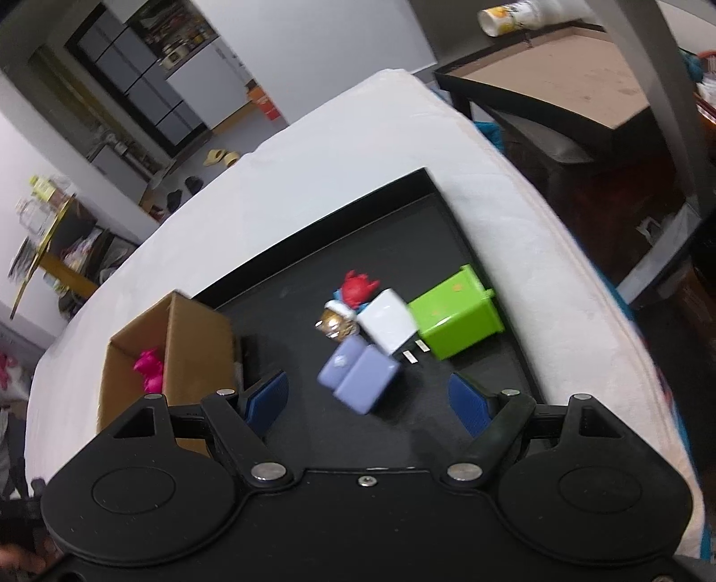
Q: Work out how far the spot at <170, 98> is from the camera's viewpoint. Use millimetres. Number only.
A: 2198
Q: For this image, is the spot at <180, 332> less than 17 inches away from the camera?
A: Yes
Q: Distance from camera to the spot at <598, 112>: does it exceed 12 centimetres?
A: Yes
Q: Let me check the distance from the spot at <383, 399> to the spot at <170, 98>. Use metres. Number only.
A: 3.223
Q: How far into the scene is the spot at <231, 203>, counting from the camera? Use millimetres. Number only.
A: 510
